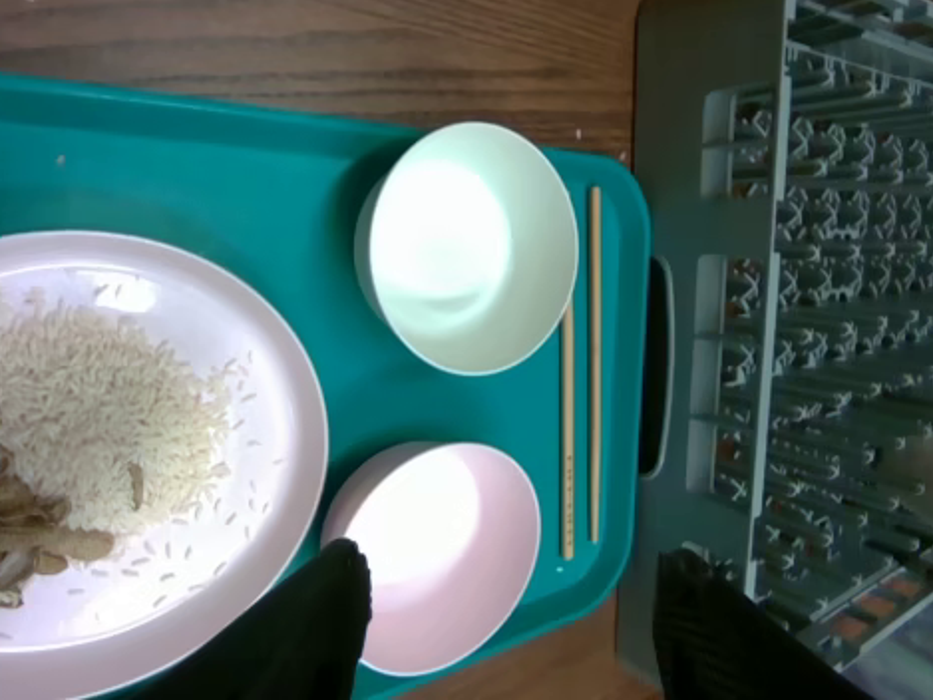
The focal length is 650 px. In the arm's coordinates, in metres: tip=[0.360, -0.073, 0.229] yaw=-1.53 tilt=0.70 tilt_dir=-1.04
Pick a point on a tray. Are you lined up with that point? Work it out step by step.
Tray: at (14, 154)
Going straight down, the gripper lands at: (195, 355)
Gap right in the image ≈ -0.057 m
Gap up in the image ≈ 0.080 m
Image right, in the arm's axes = (cos(yaw), sin(yaw)) = (cos(-1.53), sin(-1.53)) = (0.041, -0.999)
Image up, in the arm's axes = (-sin(yaw), cos(yaw)) = (0.999, 0.041)
Move = gap right × image right + gap up × image up = -0.057 × (0.041, -0.999) + 0.080 × (0.999, 0.041) = (0.078, 0.060) m
Target = tip + move = (0.360, -0.073) + (0.078, 0.060) = (0.438, -0.013) m
Distance to move = √(0.078² + 0.060²) = 0.098 m
Lined up (within 0.02 m)? 0.098 ≥ 0.02, so no
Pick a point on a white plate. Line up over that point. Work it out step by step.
White plate: at (102, 629)
Going straight down, the gripper lands at: (195, 355)
Gap right in the image ≈ -0.043 m
Gap up in the image ≈ -0.115 m
Image right, in the arm's axes = (cos(yaw), sin(yaw)) = (cos(-1.53), sin(-1.53)) = (0.041, -0.999)
Image up, in the arm's axes = (-sin(yaw), cos(yaw)) = (0.999, 0.041)
Move = gap right × image right + gap up × image up = -0.043 × (0.041, -0.999) + (-0.115) × (0.999, 0.041) = (-0.117, 0.038) m
Target = tip + move = (0.360, -0.073) + (-0.117, 0.038) = (0.243, -0.035) m
Distance to move = √((-0.117)² + 0.038²) = 0.123 m
Lined up already (within 0.02 m)? 0.123 ≥ 0.02, so no
